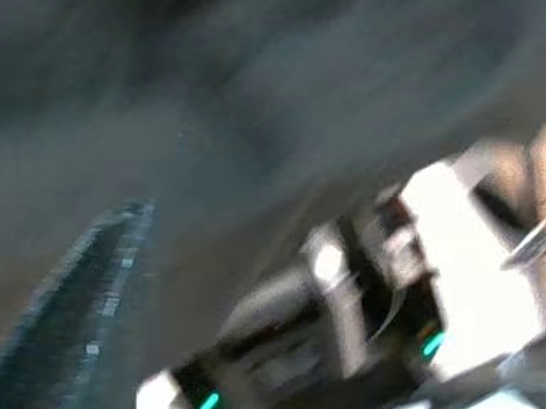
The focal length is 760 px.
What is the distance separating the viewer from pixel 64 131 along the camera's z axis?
0.611 ft

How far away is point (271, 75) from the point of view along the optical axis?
199 mm

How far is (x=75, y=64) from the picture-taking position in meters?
0.184

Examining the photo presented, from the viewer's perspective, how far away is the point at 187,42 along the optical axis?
0.193 meters

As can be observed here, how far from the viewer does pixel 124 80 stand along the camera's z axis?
0.623 feet

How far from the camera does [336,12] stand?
19.8cm

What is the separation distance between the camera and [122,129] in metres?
0.192

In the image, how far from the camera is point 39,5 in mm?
175
